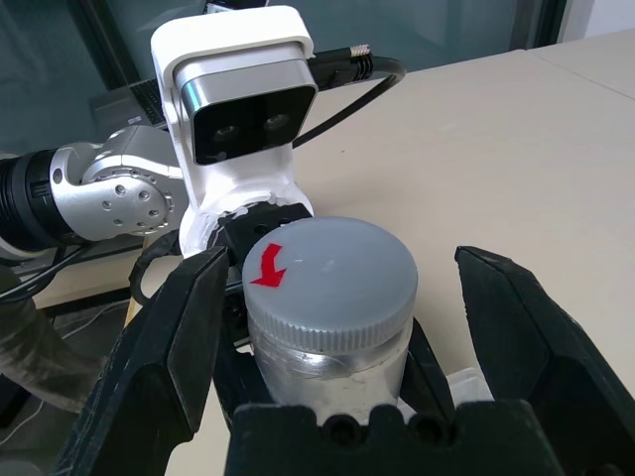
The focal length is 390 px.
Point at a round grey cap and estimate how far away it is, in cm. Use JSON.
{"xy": [329, 282], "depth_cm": 10.3}
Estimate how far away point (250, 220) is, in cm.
16.0
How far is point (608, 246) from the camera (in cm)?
29.3
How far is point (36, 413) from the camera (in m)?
0.939
